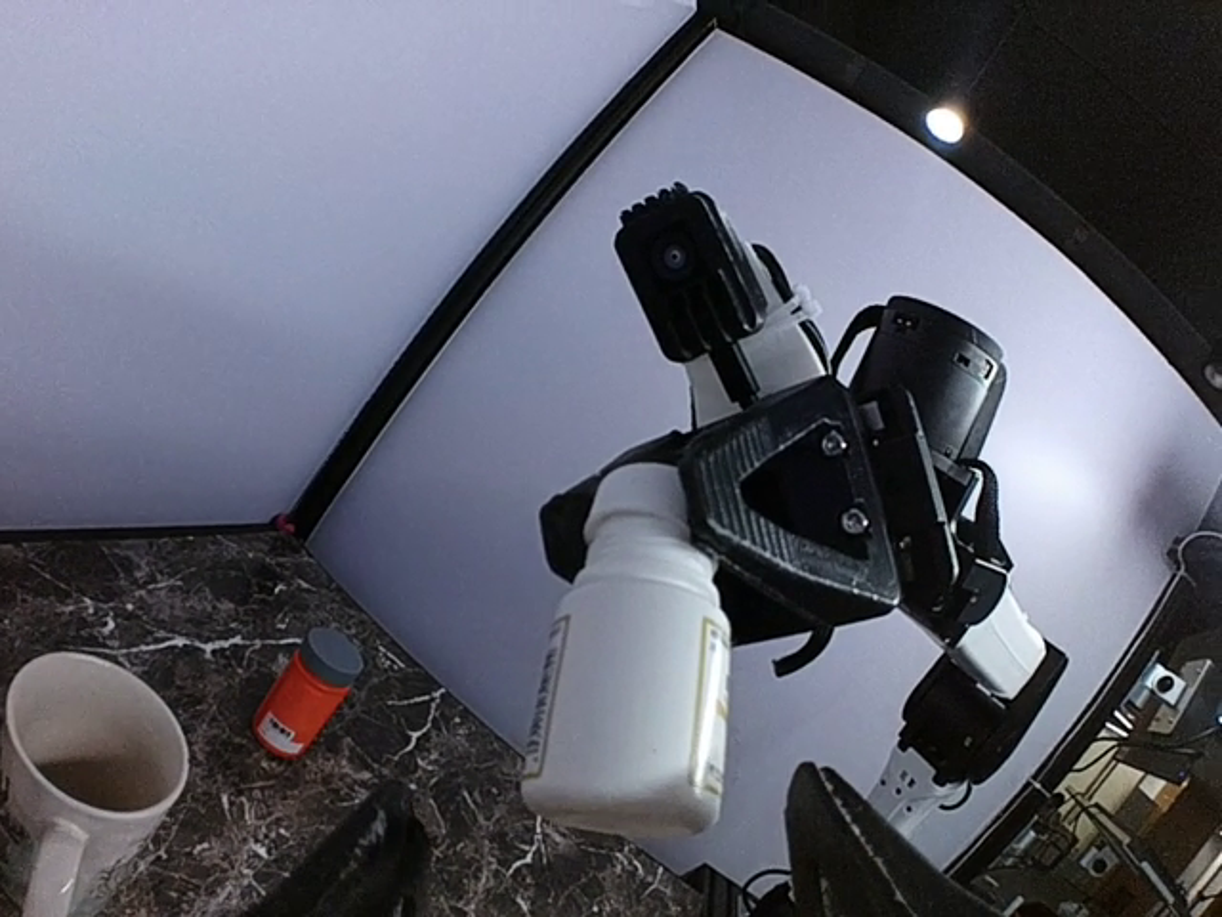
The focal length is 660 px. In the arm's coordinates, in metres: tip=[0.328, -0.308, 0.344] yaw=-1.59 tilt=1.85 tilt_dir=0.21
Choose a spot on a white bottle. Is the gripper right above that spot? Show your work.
White bottle: pixel (625, 746)
Going straight down, the gripper lands at: (611, 808)
Gap right in the picture ≈ -0.004 m
Gap up in the picture ≈ 0.002 m
Picture right, in the arm's axes = (cos(yaw), sin(yaw)) = (cos(-1.59), sin(-1.59)) = (-0.019, -1.000)
Picture up, in the arm's axes = (-sin(yaw), cos(yaw)) = (1.000, -0.019)
Move = gap right × picture right + gap up × picture up = -0.004 × (-0.019, -1.000) + 0.002 × (1.000, -0.019) = (0.002, 0.004) m
Goal = tip + move = (0.328, -0.308) + (0.002, 0.004) = (0.330, -0.304) m
Distance to move = √(0.002² + 0.004²) = 0.004 m
Lined up (within 0.02 m)? 0.004 < 0.02, so yes
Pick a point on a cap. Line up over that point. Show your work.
Cap: pixel (329, 654)
Going straight down, the gripper lands at: (611, 808)
Gap right in the picture ≈ -0.101 m
Gap up in the picture ≈ 0.355 m
Picture right, in the arm's axes = (cos(yaw), sin(yaw)) = (cos(-1.59), sin(-1.59)) = (-0.019, -1.000)
Picture up, in the arm's axes = (-sin(yaw), cos(yaw)) = (1.000, -0.019)
Move = gap right × picture right + gap up × picture up = -0.101 × (-0.019, -1.000) + 0.355 × (1.000, -0.019) = (0.357, 0.094) m
Goal = tip + move = (0.328, -0.308) + (0.357, 0.094) = (0.685, -0.214) m
Distance to move = √(0.357² + 0.094²) = 0.369 m
Lined up to begin with (within 0.02 m)? 0.369 ≥ 0.02, so no
